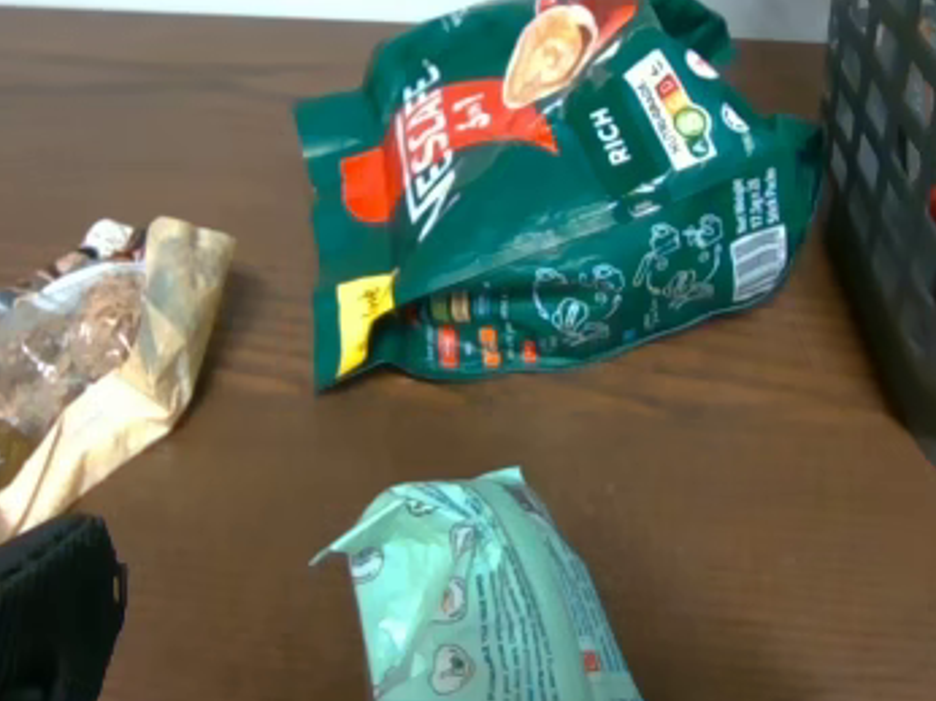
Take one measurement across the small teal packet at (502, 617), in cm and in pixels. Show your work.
Real size ≈ 6.0 cm
Edges: (369, 658), (595, 590)
Size in pixels = √((595 − 369)² + (658 − 590)²) = 236 px
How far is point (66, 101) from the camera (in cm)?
51.0
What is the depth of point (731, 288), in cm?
34.5
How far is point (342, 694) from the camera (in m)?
0.240
